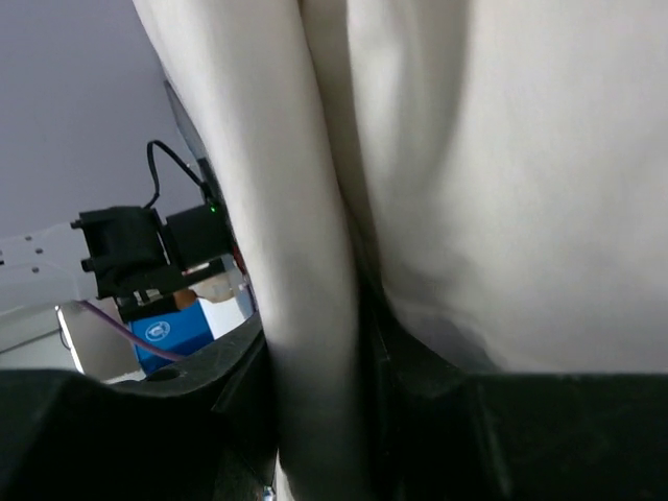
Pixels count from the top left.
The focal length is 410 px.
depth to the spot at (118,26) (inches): 21.5
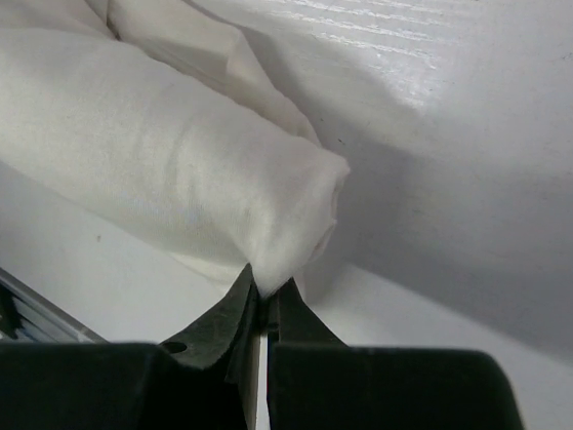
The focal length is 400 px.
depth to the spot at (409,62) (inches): 4.7
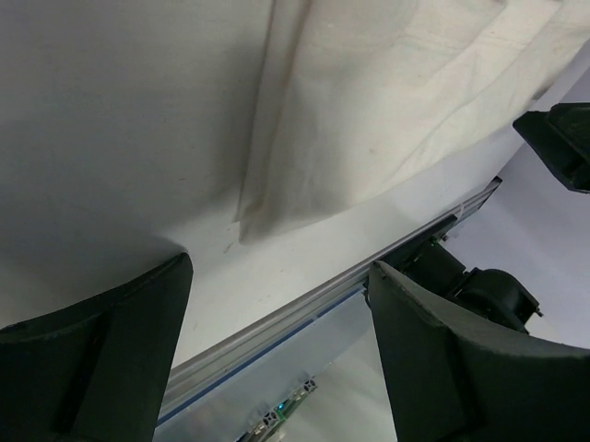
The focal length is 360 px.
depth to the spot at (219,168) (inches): 5.0
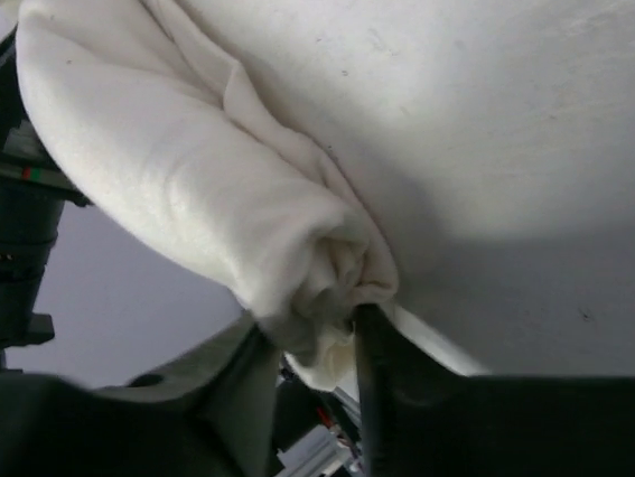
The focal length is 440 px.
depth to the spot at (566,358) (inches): 3.4
